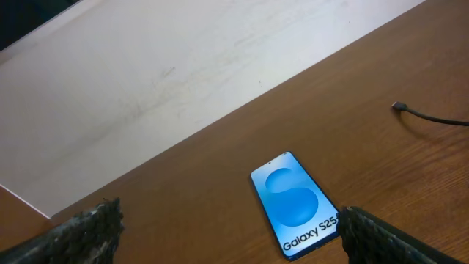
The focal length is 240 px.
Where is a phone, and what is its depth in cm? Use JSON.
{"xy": [300, 209], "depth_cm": 28.7}
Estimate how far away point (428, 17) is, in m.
0.516
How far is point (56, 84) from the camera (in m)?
0.546
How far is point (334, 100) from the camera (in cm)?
44.1
